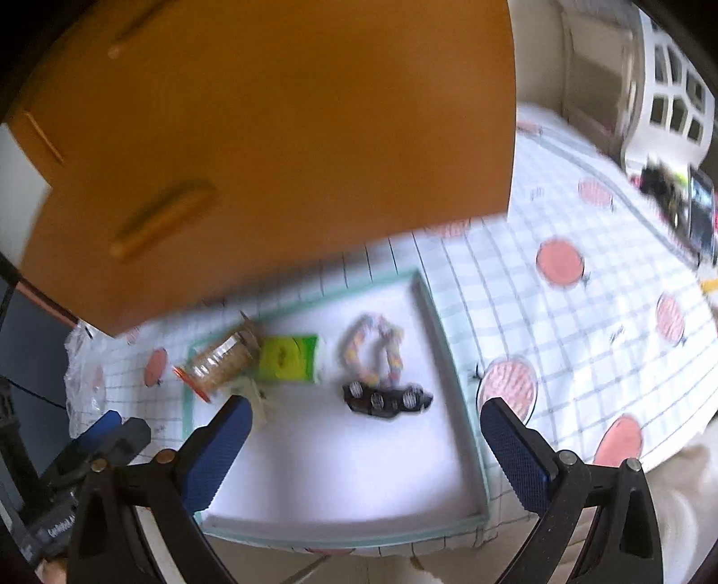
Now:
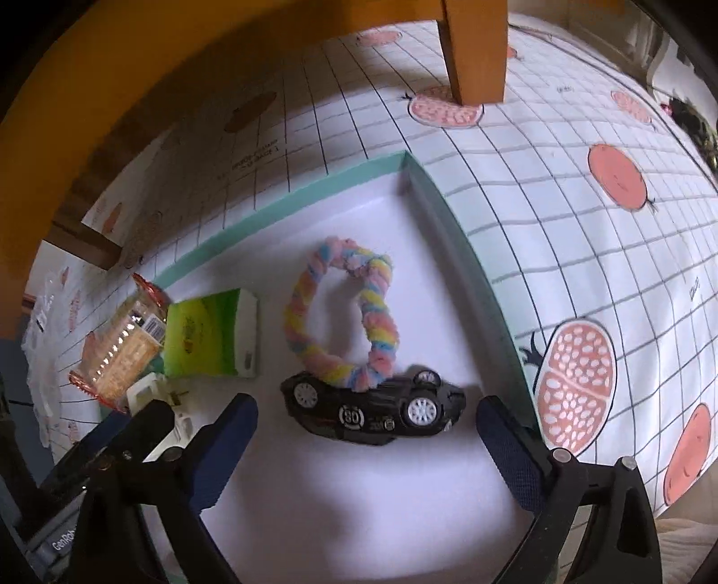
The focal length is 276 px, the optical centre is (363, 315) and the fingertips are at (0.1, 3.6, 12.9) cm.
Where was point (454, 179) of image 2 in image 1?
[443, 279]
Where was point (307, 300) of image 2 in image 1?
[359, 345]
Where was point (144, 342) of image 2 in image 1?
[244, 357]
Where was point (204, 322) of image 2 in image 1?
[294, 351]
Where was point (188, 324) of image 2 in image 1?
[281, 350]
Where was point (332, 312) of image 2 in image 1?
[372, 352]
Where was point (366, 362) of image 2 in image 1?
[387, 377]
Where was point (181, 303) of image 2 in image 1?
[275, 338]
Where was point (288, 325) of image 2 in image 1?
[348, 356]
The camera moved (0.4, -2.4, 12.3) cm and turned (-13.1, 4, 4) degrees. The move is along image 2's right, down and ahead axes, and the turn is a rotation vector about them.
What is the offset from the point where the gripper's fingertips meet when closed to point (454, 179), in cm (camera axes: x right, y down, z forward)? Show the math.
Same point in image 1: (443, 279)
Lens distortion: too large to triangulate
Depth ≈ 14.7 cm
Right of the camera ≈ 5.6 cm
Down from the camera ≈ -8.3 cm
Offset = (right, down, depth) - fingertips = (5.6, -8.3, 14.7) - (0.1, 3.6, 12.9) = (5.5, -11.9, 1.8) cm
Would the fingertips close on that exact spot? no
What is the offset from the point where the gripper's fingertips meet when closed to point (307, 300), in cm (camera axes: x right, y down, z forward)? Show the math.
Same point in image 1: (359, 345)
Lens distortion: small
Without the rotation = (359, 345) rotated by (13.1, -4, -4) degrees = (339, 283)
Shift in x = 339 - 307 = 32 px
Pixels from centre = 339 - 363 = -24 px
Depth = (focal length * move right - pixels from centre * move ahead) / shift = (276 * 0.4 - (-24) * 12.3) / 32 = (110.4 - (-295.2)) / 32 = 405.6 / 32 = 12.7 cm
Right of the camera = (x - centre x) * depth / focal length = (307 - 363) * 12.7 / 276 = -2.6 cm
Down from the camera = (y - centre y) * depth / focal length = (300 - 315) * 12.7 / 276 = -0.7 cm
Offset = (right, down, depth) - fingertips = (-2.6, -0.7, 12.7) - (0.1, 3.6, 12.9) = (-2.7, -4.3, -0.2) cm
Would the fingertips close on that exact spot? no
